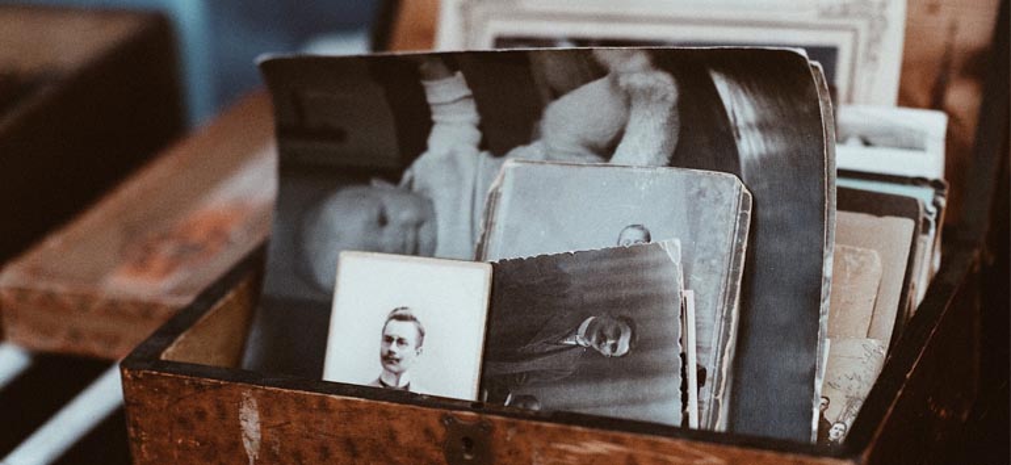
* **object width the black and white photograph at pixel x=542, y=128:** 222 mm
* **grip width for the portrait photo of man at pixel x=587, y=334:** 74 mm
* **the portrait photo of man at pixel x=587, y=334 distance from lens:** 589 mm
